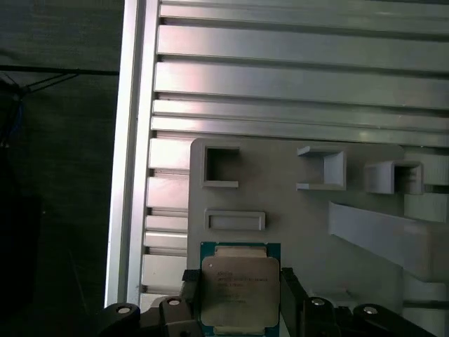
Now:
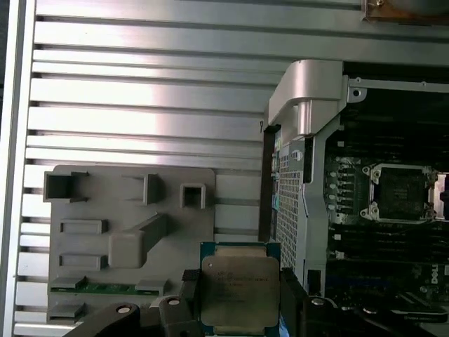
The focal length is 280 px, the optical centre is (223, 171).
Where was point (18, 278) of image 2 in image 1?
[142, 288]
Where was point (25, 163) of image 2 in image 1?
[150, 137]
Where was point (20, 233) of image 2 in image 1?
[145, 229]
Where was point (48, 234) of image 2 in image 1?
[185, 231]
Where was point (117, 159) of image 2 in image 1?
[274, 132]
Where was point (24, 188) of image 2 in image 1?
[148, 169]
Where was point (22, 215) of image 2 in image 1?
[146, 205]
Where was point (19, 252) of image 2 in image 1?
[143, 254]
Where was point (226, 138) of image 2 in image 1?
[416, 106]
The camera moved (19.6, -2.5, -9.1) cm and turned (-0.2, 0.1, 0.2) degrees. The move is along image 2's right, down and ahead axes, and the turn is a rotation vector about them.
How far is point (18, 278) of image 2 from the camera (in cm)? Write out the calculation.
Same point in image 1: (142, 288)
Lens distortion: small
With the camera's turn undone = (142, 288) rotated by (0.2, -0.1, -0.2) degrees = (142, 287)
Disparity in x = 142 - 18 = 124 px
Pixels from centre = 142 - 223 = -81 px
Depth = (focal length × move right - pixels from centre × move ahead) / disparity = (280 × 19.6 - (-81) × (-9.1)) / 124 = (5488 - 737.1) / 124 = 4750.9 / 124 = 38.3 cm
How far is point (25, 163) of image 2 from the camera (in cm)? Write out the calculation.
Same point in image 1: (150, 137)
Lens distortion: small
With the camera's turn undone = (150, 137) rotated by (0.2, -0.1, -0.2) degrees = (149, 136)
Disparity in x = 149 - 25 = 124 px
Pixels from centre = 149 - 223 = -74 px
Depth = (focal length × move right - pixels from centre × move ahead) / disparity = (280 × 19.6 - (-74) × (-9.1)) / 124 = (5488 - 673.4) / 124 = 4814.6 / 124 = 38.8 cm
